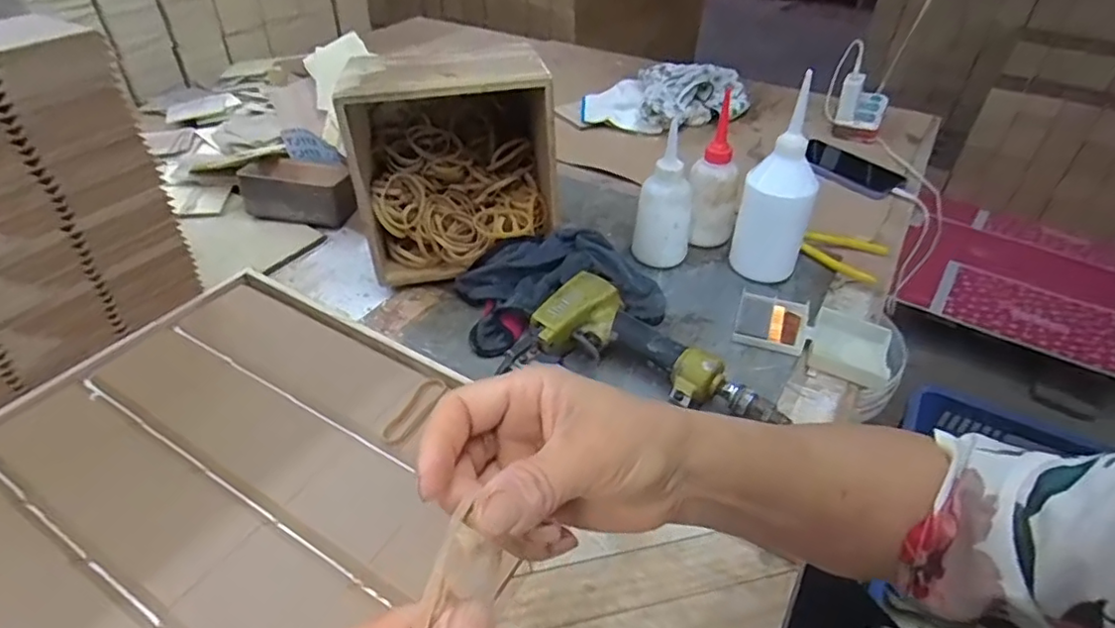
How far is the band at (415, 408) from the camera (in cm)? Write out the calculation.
Opposite edges: (440, 380), (388, 444)
True size: about 7.1 cm
Size in pixels = sqrt((440 - 388)^2 + (444 - 380)^2) = 82 px
Focal length: about 600 px
Depth = focal length * true size / size in pixels = 600 * 7.1 / 82 = 52.0 cm
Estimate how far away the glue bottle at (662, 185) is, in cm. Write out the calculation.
Opposite edges: (678, 116), (654, 268)
True size: about 17.0 cm
Size in pixels = sqrt((678 - 654)^2 + (268 - 116)^2) = 154 px
Depth = focal length * true size / size in pixels = 600 * 17.0 / 154 = 66.2 cm
